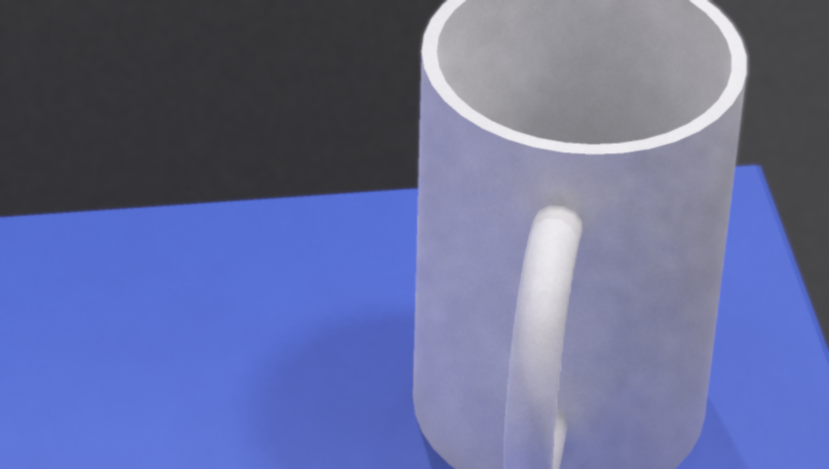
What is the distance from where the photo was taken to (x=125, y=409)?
2.016 ft

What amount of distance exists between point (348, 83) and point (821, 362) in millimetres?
306

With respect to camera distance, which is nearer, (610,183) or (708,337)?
(610,183)

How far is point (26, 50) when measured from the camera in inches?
34.51

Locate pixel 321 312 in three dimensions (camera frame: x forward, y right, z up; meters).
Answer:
(0.641, -0.022, -0.018)

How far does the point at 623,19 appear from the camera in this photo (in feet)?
1.924

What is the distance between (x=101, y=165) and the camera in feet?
2.988

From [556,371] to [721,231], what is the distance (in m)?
0.063

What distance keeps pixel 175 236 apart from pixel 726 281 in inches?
5.27

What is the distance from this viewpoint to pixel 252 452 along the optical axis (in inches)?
23.80

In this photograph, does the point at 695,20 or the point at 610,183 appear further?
the point at 695,20

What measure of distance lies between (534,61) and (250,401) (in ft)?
0.333

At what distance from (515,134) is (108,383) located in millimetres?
135

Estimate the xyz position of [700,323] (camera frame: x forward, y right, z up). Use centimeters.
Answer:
(58.0, 6.1, -1.9)

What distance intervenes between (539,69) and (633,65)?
0.068ft

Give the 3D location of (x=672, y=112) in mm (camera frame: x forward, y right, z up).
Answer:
(593, 56, 27)

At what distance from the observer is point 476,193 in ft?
1.801

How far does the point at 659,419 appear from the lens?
23.11 inches

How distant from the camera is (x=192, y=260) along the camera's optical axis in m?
0.655

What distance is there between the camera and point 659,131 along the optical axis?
59.9cm
